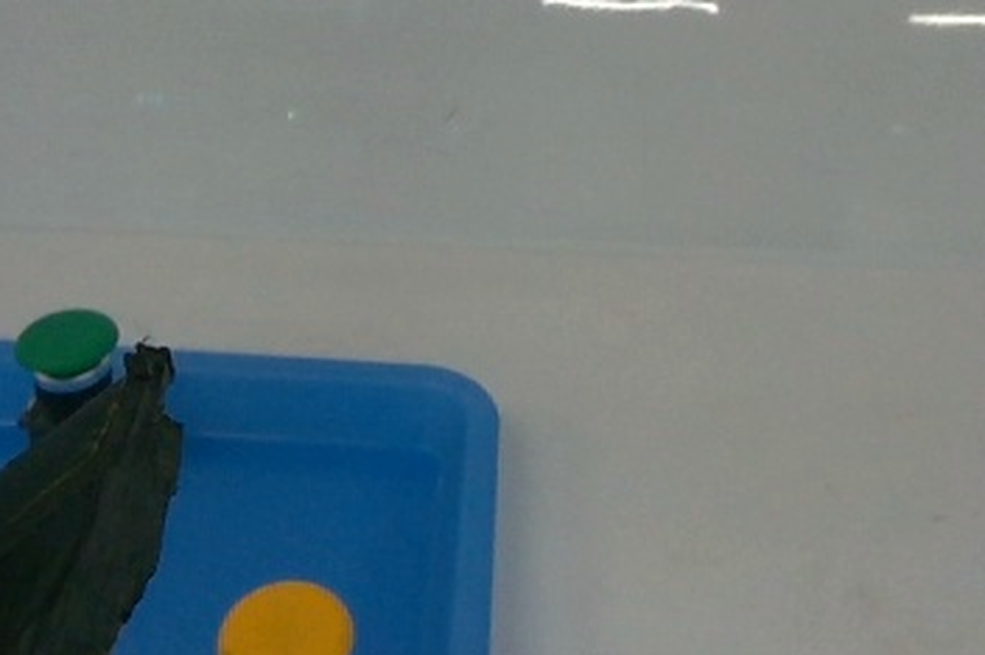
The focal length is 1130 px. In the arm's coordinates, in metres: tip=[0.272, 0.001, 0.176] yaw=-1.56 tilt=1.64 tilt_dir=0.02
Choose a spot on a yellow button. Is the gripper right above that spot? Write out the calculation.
Yellow button: pixel (284, 653)
Going straight down, the gripper lands: below the picture
Error right in the picture ~ -0.070 m
Error up in the picture ~ 0.144 m
Picture right, in the arm's axes = (cos(yaw), sin(yaw)) = (cos(-1.56), sin(-1.56)) = (0.011, -1.000)
Picture up, in the arm's axes = (-sin(yaw), cos(yaw)) = (1.000, 0.011)
Move = error right * picture right + error up * picture up = -0.070 * (0.011, -1.000) + 0.144 * (1.000, 0.011) = (0.143, 0.072) m
New position = tip + move = (0.272, 0.001) + (0.143, 0.072) = (0.415, 0.073) m
Length of the move = sqrt(0.143**2 + 0.072**2) = 0.160 m
Lined up (within 0.02 m)? 0.160 >= 0.02, so no
